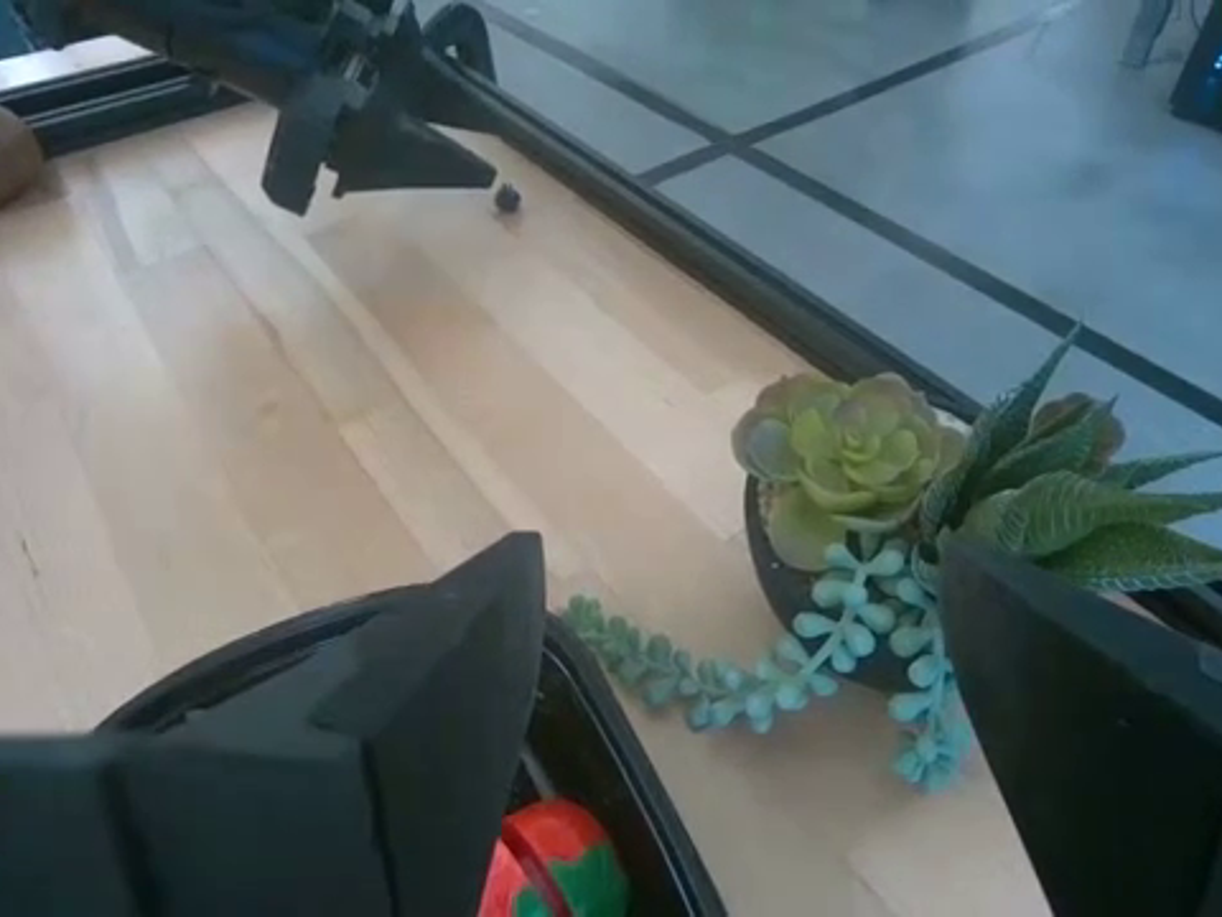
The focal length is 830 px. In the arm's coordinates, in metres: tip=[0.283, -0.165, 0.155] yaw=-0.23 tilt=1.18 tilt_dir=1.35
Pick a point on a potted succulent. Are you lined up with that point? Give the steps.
Potted succulent: at (877, 480)
Spot straight below the gripper: below the image
Error right in the image ~ 0.049 m
Error up in the image ~ 0.103 m
Image right, in the arm's axes = (cos(yaw), sin(yaw)) = (cos(-0.23), sin(-0.23)) = (0.974, -0.228)
Image up, in the arm's axes = (-sin(yaw), cos(yaw)) = (0.228, 0.974)
Move = error right * image right + error up * image up = 0.049 * (0.974, -0.228) + 0.103 * (0.228, 0.974) = (0.071, 0.089) m
Goal = tip + move = (0.283, -0.165) + (0.071, 0.089) = (0.354, -0.076) m
Distance to move = sqrt(0.071**2 + 0.089**2) = 0.114 m
Lined up (within 0.02 m)? 0.114 >= 0.02, so no
